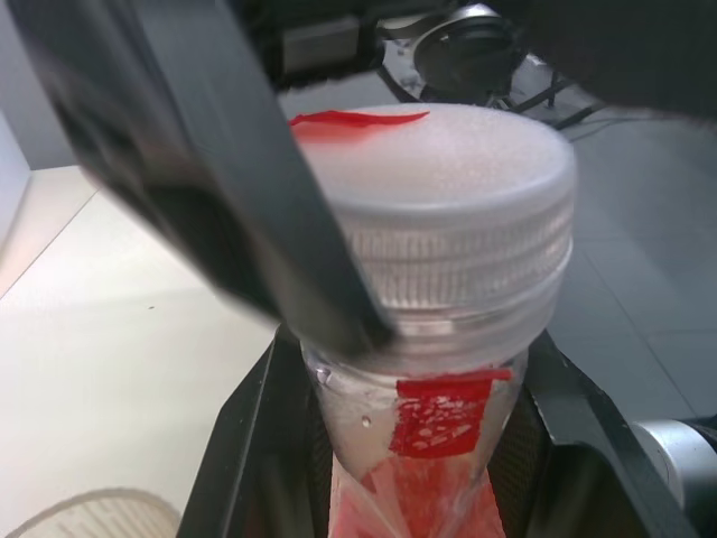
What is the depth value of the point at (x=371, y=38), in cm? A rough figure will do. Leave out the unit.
11
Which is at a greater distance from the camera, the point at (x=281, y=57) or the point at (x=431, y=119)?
point at (x=281, y=57)
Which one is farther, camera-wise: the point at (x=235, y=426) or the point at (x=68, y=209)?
point at (x=68, y=209)
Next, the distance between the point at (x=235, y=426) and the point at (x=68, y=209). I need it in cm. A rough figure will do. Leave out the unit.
56
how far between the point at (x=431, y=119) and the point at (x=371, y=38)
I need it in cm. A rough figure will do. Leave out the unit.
6
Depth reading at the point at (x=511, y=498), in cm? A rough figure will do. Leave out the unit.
6
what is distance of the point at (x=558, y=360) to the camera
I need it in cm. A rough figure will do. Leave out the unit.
6
